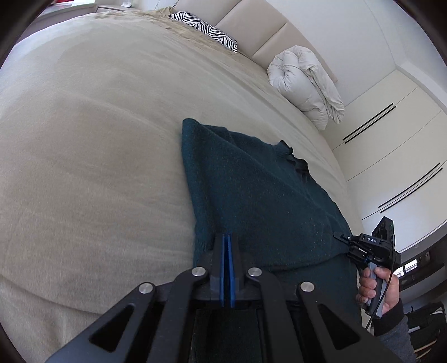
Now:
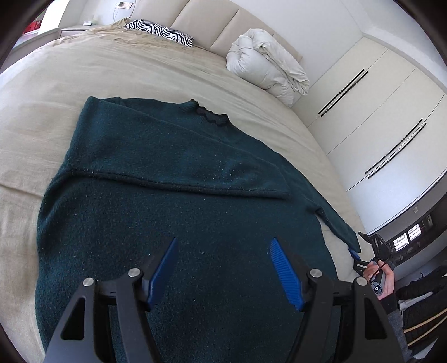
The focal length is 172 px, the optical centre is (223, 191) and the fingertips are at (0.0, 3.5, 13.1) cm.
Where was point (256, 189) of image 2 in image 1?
[334, 251]
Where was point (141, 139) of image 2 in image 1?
[268, 207]
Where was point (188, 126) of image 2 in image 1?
[288, 180]
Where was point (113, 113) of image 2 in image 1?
[233, 159]
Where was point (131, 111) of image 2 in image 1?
[250, 160]
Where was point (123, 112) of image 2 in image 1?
[243, 161]
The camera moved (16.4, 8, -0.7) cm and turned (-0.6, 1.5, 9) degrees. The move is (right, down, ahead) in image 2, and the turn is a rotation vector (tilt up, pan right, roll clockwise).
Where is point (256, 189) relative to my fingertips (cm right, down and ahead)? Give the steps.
Same point in image 1: (334, 251)
Lens distortion: too large to triangulate
Depth by eye: about 27.7 cm
Right of the camera = (x - centre x) * depth / focal length = (256 - 223) * 27.7 / 172 = 5.3 cm
Down from the camera = (y - centre y) * depth / focal length = (189 - 191) * 27.7 / 172 = -0.3 cm
From the fingertips = (right, down, depth) - fingertips = (5.3, -0.3, 27.7) - (0.0, 3.5, 13.1) = (5.3, -3.8, 14.6) cm
Would closing now pinch that exact spot? no
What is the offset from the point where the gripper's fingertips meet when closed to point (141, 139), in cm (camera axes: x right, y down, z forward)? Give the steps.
Same point in image 1: (268, 207)
Lens distortion: too large to triangulate
Depth by eye: about 20.8 cm
Right of the camera: about -11.2 cm
Down from the camera: about -7.2 cm
From the fingertips = (right, down, depth) - fingertips = (-11.2, -7.2, 20.8) - (0.0, 3.5, 13.1) = (-11.2, -10.7, 7.7) cm
Would closing now pinch that exact spot? no
